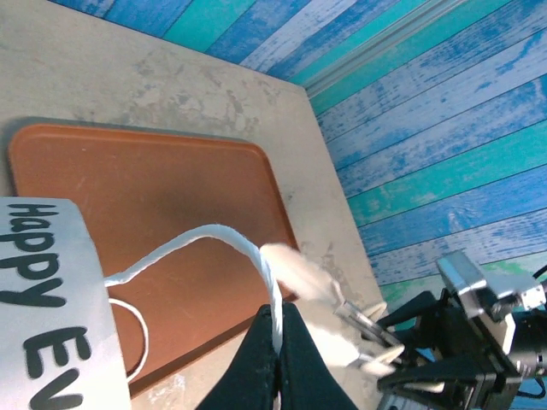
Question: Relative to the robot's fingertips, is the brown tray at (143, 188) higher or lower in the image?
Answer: Higher.

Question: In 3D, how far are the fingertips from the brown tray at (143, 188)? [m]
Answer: 0.334 m.

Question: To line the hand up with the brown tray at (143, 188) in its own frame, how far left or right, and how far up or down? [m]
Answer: Left by 0.156 m, down by 0.085 m.

